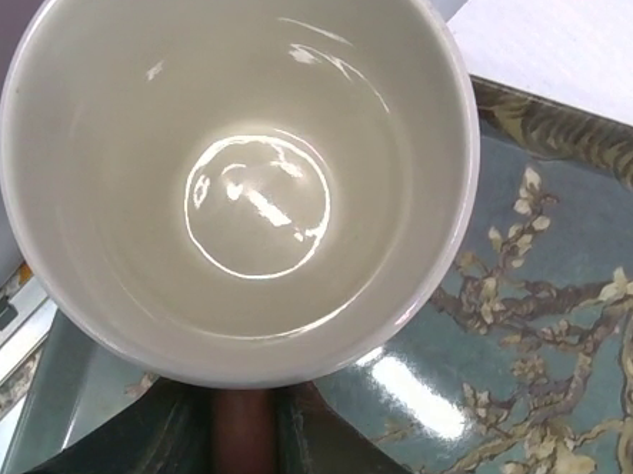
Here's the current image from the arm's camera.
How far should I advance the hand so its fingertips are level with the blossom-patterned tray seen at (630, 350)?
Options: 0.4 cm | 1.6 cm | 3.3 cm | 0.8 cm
3.3 cm
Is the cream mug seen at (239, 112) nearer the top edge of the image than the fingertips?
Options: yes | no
yes
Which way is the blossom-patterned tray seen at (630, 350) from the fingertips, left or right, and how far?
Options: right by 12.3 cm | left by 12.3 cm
right by 12.3 cm
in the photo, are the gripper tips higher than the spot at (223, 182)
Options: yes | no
no
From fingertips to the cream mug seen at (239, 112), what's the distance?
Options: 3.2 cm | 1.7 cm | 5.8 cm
5.8 cm
